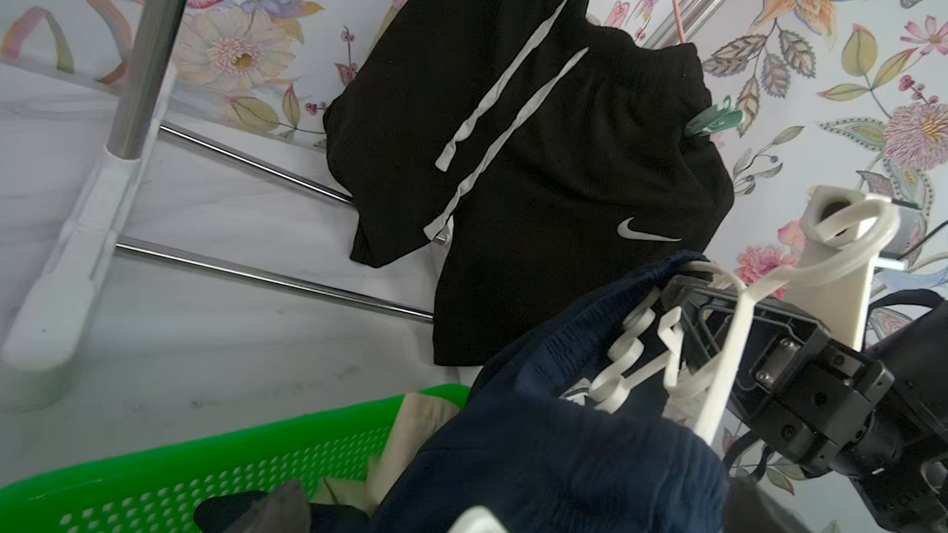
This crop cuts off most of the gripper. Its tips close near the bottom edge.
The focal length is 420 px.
the teal clothespin near [714, 123] sideways correction - 18.6cm right.
lateral correction for the green basket near [111, 505] - Left.
depth reading for the teal clothespin near [714, 123] - 39.9cm.
end effector to the green basket near [111, 505] axial - 7.8cm.
